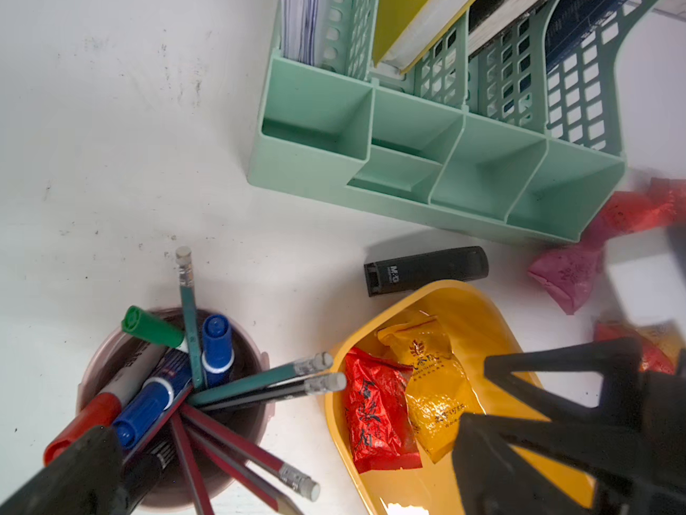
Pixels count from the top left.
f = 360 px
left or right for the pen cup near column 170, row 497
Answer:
It's left for the pen cup near column 170, row 497.
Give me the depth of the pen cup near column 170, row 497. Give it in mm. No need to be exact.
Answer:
I'd estimate 176 mm.
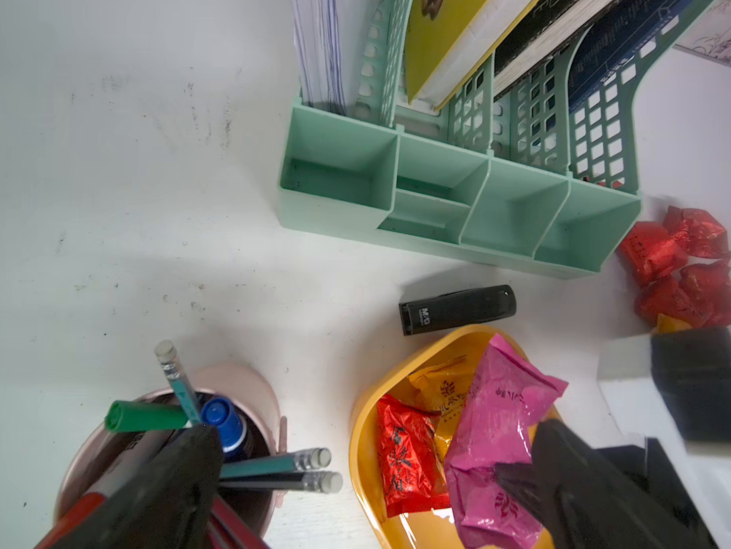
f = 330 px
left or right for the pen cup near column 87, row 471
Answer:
It's left for the pen cup near column 87, row 471.
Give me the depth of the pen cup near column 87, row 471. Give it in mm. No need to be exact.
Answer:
I'd estimate 160 mm.
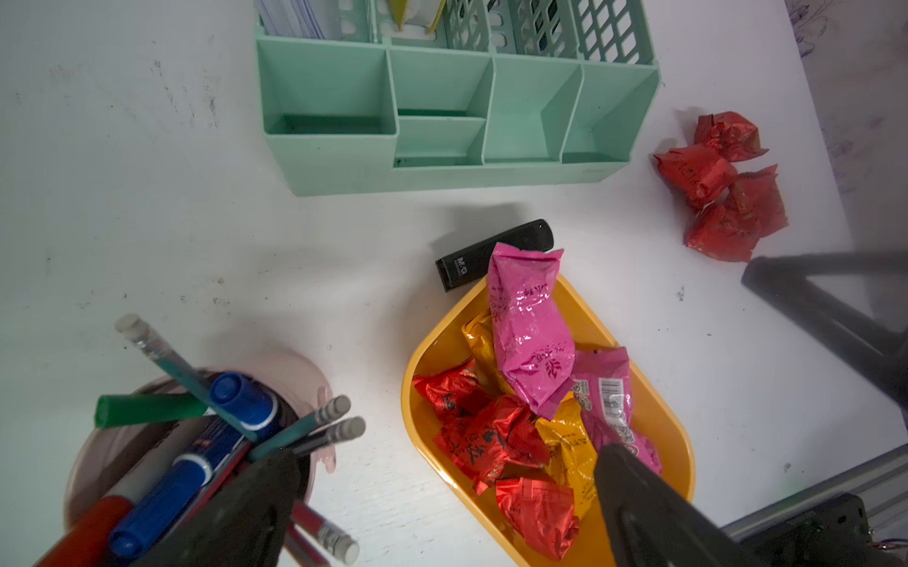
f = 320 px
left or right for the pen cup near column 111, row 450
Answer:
It's left for the pen cup near column 111, row 450.
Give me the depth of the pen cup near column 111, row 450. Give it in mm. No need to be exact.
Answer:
I'd estimate 146 mm.
